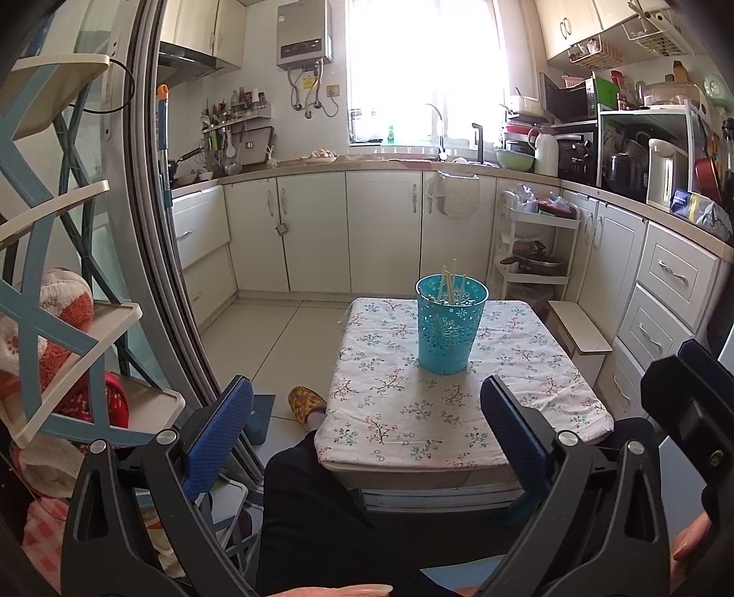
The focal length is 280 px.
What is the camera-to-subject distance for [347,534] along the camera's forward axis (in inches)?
10.40

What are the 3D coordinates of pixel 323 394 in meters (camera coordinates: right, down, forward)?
(-0.158, 0.364, 1.029)

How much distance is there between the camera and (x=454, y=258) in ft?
4.596

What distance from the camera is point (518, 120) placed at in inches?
48.51

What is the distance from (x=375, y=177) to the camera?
1.271 m

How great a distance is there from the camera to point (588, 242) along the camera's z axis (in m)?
0.925

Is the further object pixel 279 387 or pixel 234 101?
pixel 234 101

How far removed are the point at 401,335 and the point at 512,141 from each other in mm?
1432

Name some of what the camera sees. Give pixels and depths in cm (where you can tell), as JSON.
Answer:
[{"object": "teal perforated basket", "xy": [451, 324], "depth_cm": 44.9}, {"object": "white rolling rack", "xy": [532, 248], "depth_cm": 120.3}, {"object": "floral cloth", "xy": [523, 395]}, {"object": "low wooden stool", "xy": [581, 333], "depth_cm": 84.2}]

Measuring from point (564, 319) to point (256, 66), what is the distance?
2394mm

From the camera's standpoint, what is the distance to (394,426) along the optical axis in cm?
40.6

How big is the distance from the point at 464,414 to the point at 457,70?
203.9 centimetres

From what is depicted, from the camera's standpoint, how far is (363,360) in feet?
1.821

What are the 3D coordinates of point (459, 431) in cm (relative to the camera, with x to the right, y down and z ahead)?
(14.7, 20.7, 38.7)

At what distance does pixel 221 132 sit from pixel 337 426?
2.007 meters

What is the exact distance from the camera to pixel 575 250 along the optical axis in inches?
40.91

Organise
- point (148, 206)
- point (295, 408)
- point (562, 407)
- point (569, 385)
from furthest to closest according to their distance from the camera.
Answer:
point (295, 408) → point (569, 385) → point (562, 407) → point (148, 206)

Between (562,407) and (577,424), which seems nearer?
(577,424)
